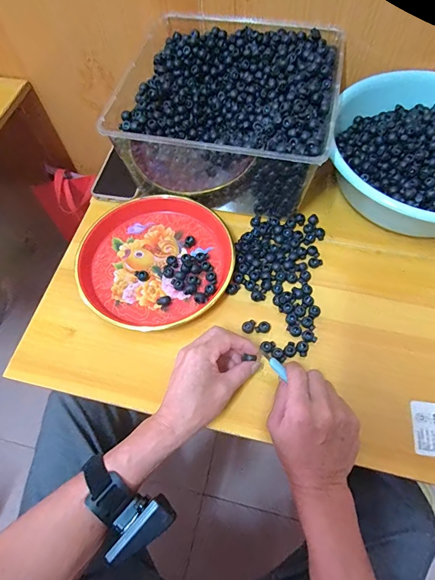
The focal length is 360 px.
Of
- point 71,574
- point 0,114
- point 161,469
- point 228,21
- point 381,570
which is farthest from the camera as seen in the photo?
point 161,469

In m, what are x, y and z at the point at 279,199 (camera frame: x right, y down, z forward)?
(0.087, -0.128, 0.505)

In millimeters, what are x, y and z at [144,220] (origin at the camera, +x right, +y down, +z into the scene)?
(-112, -108, 554)

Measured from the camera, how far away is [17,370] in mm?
458

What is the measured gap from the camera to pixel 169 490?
31.46 inches

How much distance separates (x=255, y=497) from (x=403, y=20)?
91.6 centimetres

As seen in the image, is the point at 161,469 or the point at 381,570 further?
the point at 161,469

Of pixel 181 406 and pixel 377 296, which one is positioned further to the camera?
pixel 377 296

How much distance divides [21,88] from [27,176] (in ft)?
0.790

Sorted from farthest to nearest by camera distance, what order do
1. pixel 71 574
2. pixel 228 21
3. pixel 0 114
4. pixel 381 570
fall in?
1. pixel 0 114
2. pixel 228 21
3. pixel 381 570
4. pixel 71 574

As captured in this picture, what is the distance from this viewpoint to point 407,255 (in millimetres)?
512

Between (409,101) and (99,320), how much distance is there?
0.568 m

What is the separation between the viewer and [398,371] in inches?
17.34

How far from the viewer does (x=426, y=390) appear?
432 millimetres

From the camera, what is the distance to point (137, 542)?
0.346 metres

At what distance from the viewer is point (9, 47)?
692mm

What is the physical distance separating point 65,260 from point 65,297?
0.061 meters

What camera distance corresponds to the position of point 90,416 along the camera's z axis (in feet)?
1.897

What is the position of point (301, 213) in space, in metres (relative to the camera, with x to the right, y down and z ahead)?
(0.127, -0.115, 0.543)

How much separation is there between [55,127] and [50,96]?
0.260ft

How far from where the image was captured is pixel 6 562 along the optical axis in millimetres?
292

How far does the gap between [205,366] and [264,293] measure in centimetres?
15.6

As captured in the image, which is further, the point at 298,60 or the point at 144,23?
the point at 144,23
